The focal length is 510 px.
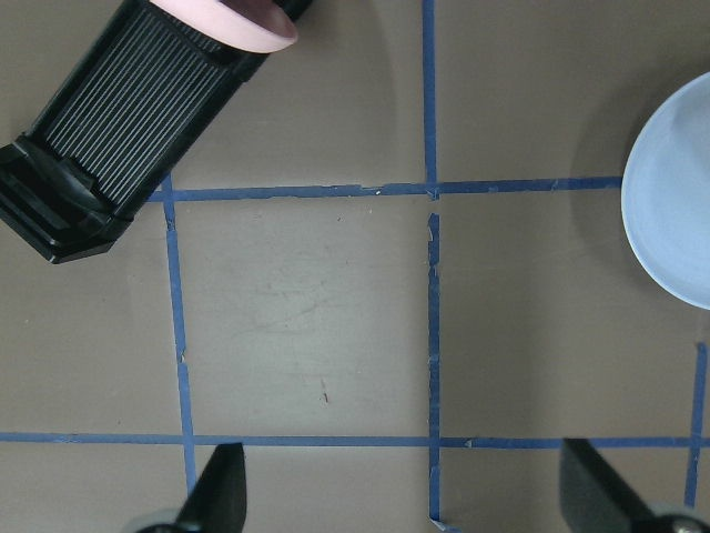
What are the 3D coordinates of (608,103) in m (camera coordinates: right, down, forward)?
(0.211, -0.139, 0.433)

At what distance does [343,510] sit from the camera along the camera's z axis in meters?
0.510

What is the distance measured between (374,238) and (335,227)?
0.036 metres

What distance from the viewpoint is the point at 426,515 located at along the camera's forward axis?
0.505 metres

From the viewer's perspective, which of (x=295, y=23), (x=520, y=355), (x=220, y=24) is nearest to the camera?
(x=220, y=24)

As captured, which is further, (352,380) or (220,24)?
(352,380)

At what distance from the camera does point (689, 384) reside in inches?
18.42

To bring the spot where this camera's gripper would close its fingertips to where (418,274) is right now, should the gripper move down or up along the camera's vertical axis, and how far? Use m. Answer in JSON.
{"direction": "up", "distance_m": 0.052}

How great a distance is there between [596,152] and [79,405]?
53.9 cm

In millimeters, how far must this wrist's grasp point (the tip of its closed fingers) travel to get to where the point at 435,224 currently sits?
319

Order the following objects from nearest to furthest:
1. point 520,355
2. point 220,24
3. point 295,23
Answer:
1. point 220,24
2. point 295,23
3. point 520,355

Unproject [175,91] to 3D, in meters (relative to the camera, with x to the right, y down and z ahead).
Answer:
(-0.154, -0.150, 0.436)

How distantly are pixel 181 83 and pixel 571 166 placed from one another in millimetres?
340

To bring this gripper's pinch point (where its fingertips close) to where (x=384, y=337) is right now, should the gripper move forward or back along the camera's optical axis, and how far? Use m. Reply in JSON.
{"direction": "forward", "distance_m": 0.318}

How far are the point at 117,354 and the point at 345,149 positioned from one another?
295 millimetres

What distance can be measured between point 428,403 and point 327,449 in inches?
4.26

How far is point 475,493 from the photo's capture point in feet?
1.634

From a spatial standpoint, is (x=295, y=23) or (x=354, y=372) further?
(x=354, y=372)

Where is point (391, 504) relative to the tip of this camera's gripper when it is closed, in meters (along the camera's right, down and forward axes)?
(0.020, 0.174, 0.345)

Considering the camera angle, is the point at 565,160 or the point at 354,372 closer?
the point at 565,160

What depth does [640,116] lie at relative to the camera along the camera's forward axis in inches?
17.05

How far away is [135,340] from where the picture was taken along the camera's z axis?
494 millimetres

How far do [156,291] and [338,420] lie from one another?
0.211m

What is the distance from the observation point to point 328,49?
0.439 meters

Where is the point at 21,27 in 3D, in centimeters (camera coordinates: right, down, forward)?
(-29.4, -21.1, 44.7)

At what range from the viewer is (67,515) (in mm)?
530

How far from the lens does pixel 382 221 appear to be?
461 mm
